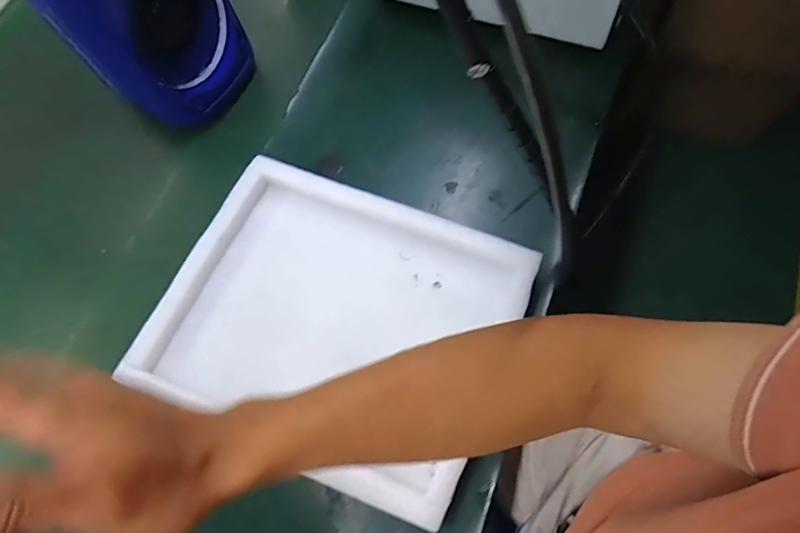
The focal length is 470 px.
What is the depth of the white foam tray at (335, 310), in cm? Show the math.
Edge pixels: (144, 323), (467, 462)
Physical size ≈ 37.3 cm
Size in the image = √((467 − 144)² + (462 − 323)²) = 352 px
Distance from the camera = focal length × physical size ÷ size in the image = 470 × 37.3 ÷ 352 = 49.8 cm
